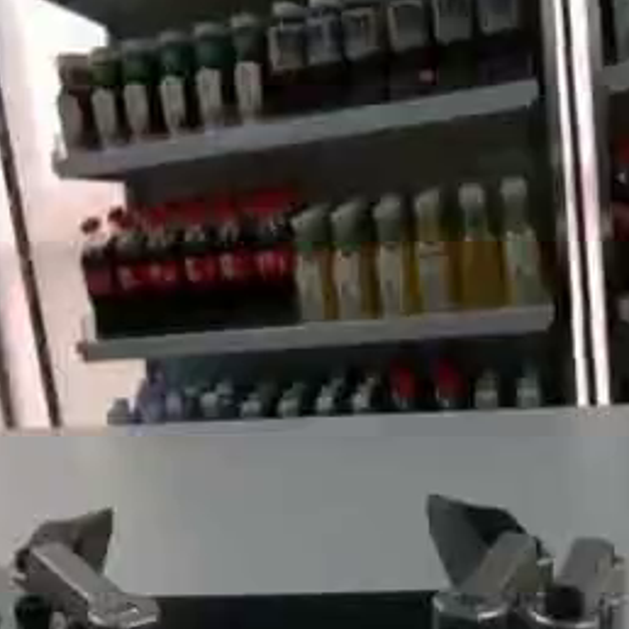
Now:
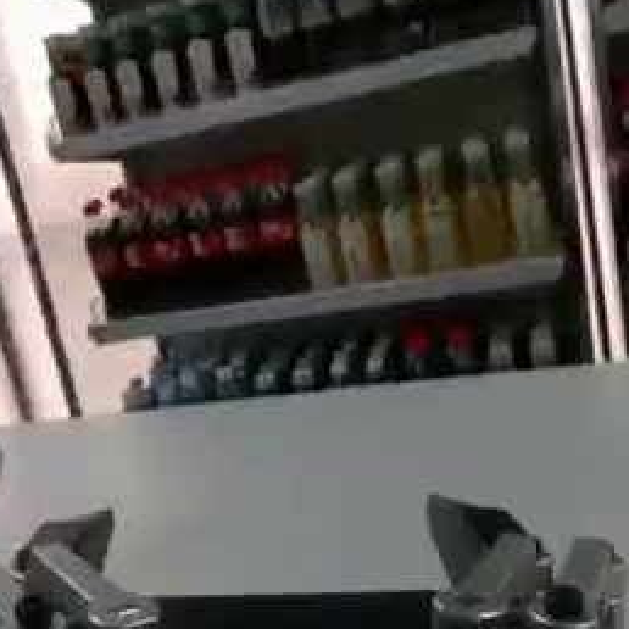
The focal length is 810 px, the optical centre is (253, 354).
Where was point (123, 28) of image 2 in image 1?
[134, 52]
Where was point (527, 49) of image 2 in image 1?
[529, 102]
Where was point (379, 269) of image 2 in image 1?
[370, 306]
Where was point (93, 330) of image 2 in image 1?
[82, 348]
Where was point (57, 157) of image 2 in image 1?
[60, 173]
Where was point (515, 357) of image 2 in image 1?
[501, 402]
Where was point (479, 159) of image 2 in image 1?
[475, 205]
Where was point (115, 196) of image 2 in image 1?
[115, 215]
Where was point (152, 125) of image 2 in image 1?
[155, 148]
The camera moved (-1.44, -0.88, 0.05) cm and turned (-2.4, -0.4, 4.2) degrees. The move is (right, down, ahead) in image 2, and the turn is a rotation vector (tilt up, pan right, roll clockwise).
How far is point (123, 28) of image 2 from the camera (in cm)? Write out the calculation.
Same point in image 1: (134, 52)
Lens distortion: small
Corrected for the turn = (134, 52) rotated by (2.4, 0.4, -4.2) degrees = (114, 23)
Parallax in x = 114 - 123 = -9 px, too small to triangulate
Depth ≈ 148.0 cm
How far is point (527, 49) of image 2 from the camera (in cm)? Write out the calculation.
Same point in image 1: (529, 102)
Lens distortion: small
Corrected for the turn = (529, 102) rotated by (2.4, 0.4, -4.2) degrees = (519, 43)
Parallax in x = 519 - 527 = -8 px, too small to triangulate
Depth ≈ 125.6 cm
